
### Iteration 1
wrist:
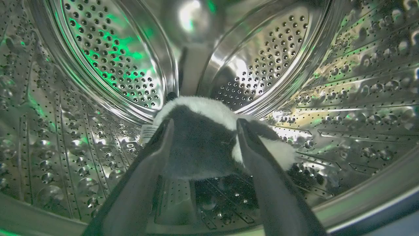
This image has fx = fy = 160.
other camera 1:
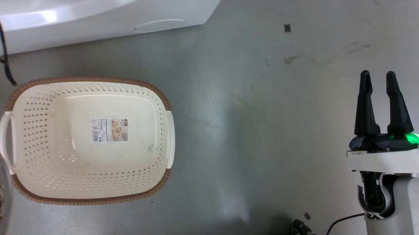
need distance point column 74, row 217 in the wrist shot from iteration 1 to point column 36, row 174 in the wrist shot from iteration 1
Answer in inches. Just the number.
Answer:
1.7

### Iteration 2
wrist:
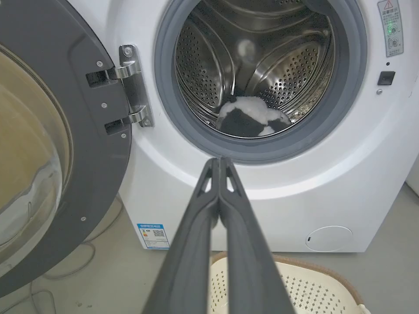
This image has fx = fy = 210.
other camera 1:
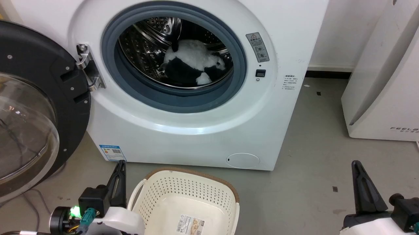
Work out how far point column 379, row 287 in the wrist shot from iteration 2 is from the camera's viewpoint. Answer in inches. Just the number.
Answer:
19.2
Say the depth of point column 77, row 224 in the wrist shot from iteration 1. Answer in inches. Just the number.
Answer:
4.5
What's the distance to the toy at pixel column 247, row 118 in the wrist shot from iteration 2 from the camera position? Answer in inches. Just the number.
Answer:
22.2
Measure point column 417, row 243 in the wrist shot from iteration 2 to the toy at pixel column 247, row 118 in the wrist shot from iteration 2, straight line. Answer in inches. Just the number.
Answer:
24.3
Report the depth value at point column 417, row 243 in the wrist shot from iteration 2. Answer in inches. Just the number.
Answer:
22.2
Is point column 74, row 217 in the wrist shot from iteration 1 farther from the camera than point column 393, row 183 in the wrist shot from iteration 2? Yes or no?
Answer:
No.
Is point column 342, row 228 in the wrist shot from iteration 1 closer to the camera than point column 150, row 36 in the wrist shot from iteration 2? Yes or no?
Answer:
Yes.
